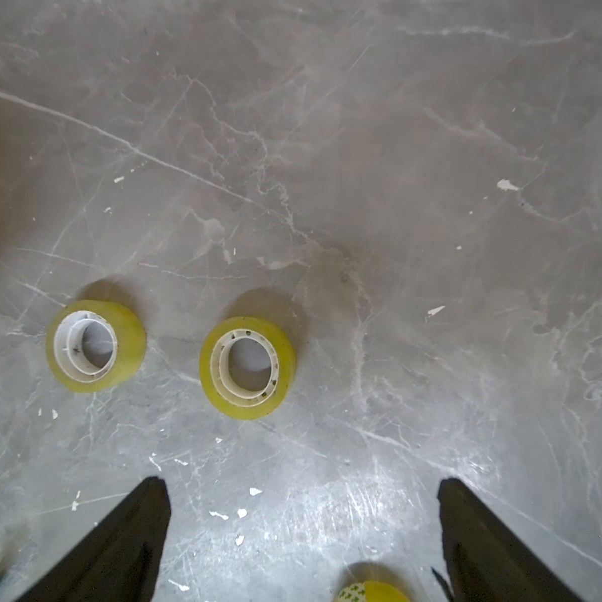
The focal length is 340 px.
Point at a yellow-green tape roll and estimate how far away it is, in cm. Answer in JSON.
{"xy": [86, 377], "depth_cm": 17.9}
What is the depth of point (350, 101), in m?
0.180
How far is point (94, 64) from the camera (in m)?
0.200
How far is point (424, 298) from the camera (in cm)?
17.3
